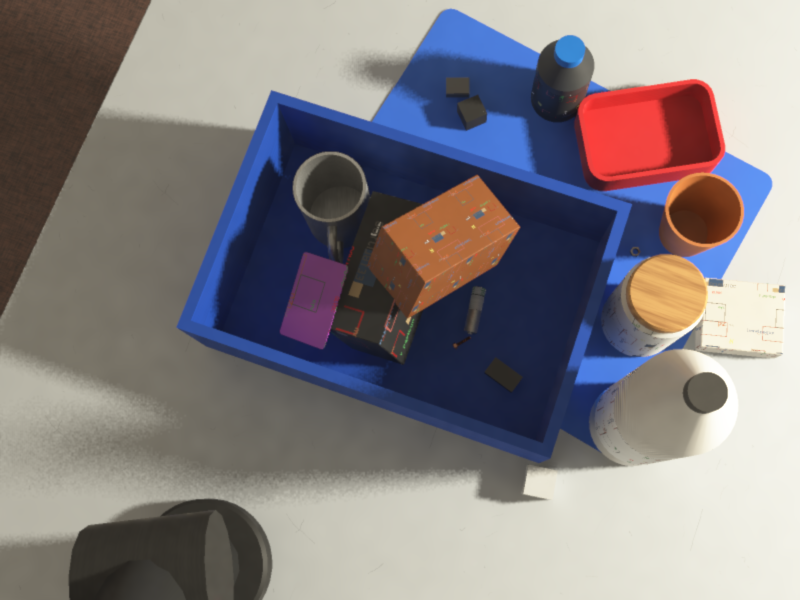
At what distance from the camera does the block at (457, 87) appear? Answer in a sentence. The camera is separated from the block at (457, 87) by 1102 millimeters.
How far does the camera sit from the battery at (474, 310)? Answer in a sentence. The depth of the battery at (474, 310) is 1042 millimeters.
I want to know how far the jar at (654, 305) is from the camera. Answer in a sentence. In this image, the depth of the jar at (654, 305) is roughly 901 millimeters.
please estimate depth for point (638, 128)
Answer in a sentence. From the look of it, point (638, 128) is 1089 millimeters from the camera.
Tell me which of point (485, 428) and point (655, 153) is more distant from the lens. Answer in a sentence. In terms of distance to the camera, between point (485, 428) and point (655, 153) the larger belongs to point (655, 153).
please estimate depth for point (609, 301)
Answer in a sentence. From where the picture was taken, point (609, 301) is about 1000 millimeters away.
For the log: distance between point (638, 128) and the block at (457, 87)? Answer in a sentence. The distance from point (638, 128) to the block at (457, 87) is 208 millimeters.
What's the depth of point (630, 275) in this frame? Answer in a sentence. Point (630, 275) sits 925 millimeters from the camera.
